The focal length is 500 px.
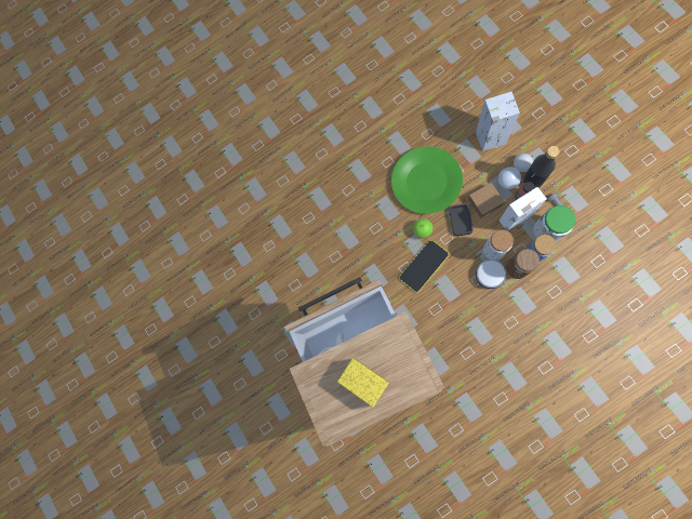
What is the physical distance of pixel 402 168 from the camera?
1.590m

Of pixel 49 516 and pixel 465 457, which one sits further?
pixel 49 516

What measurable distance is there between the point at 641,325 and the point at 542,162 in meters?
0.553

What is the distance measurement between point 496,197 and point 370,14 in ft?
2.581

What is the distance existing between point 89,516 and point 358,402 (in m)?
1.073

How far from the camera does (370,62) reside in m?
1.686

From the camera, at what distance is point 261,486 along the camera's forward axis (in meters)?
1.487

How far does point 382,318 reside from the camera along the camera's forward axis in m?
1.224

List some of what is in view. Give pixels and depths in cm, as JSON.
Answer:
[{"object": "sponge", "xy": [362, 382], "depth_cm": 102.8}, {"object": "box", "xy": [496, 120], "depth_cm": 137.2}, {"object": "phone", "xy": [424, 266], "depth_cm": 152.9}, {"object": "jar", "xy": [497, 244], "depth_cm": 137.5}]

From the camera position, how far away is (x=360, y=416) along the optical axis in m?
1.054

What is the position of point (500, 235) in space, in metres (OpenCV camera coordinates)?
(0.428, -0.068, 1.379)

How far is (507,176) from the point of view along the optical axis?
1.487 metres

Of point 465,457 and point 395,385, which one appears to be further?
point 465,457

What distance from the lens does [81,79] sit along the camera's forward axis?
6.010 ft

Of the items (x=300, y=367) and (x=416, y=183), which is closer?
(x=300, y=367)

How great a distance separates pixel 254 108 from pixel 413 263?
0.768 metres

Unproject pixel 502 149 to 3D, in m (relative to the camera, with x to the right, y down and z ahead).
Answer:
(0.494, -0.347, 1.570)

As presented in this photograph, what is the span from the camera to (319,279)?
1.575 meters
